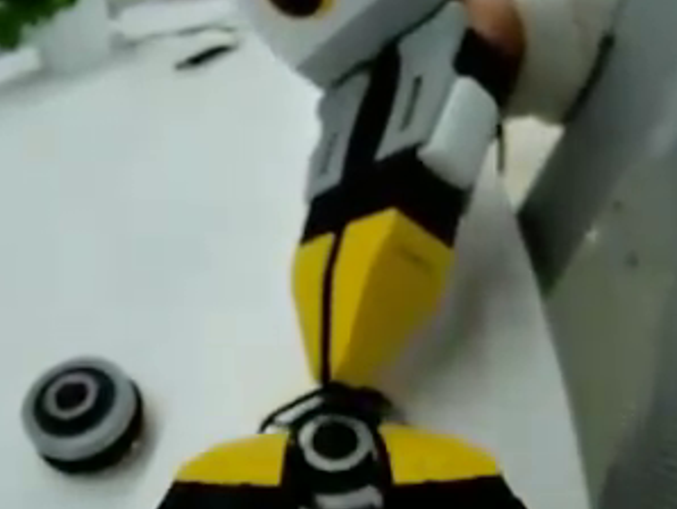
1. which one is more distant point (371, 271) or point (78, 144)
Point (78, 144).
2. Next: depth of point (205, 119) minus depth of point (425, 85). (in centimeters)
25.6 centimetres.
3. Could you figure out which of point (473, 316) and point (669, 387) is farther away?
Point (473, 316).
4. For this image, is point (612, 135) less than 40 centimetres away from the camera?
Yep.
